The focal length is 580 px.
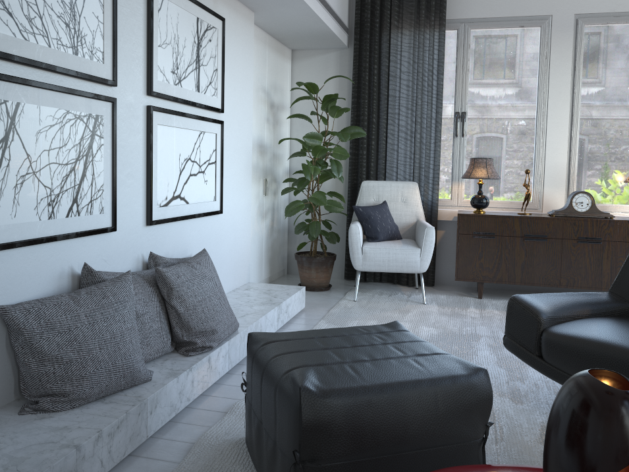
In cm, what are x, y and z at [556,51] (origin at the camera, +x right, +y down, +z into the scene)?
(181, -138, 431)

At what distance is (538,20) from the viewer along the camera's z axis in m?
4.31

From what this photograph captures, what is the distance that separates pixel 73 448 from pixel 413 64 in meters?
3.71

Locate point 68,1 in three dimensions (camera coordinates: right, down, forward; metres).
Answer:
(-0.84, -0.80, 1.95)

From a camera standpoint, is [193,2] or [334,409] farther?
[193,2]

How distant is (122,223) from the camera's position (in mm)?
2380

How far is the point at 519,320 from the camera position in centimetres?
215

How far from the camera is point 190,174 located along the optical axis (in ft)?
9.52

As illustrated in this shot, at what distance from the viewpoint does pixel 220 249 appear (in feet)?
11.0

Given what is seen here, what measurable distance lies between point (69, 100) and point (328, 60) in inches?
121

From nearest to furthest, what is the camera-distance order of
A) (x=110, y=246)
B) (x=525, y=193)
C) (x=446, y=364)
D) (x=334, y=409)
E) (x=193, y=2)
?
(x=334, y=409) → (x=446, y=364) → (x=110, y=246) → (x=193, y=2) → (x=525, y=193)

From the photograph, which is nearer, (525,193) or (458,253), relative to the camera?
(458,253)

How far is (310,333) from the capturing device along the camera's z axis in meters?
1.90

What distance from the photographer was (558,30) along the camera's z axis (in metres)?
4.29

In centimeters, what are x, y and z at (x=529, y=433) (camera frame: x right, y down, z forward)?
(74, 68, 205)

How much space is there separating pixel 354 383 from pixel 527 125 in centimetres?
354

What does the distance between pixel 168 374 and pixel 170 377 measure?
0.10ft

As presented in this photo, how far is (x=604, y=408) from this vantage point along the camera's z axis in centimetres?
80

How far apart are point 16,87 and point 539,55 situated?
12.4 ft

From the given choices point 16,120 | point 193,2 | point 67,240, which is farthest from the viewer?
point 193,2

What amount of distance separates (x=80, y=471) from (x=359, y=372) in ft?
2.59

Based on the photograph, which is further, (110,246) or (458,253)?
(458,253)

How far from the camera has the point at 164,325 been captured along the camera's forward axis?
7.61ft
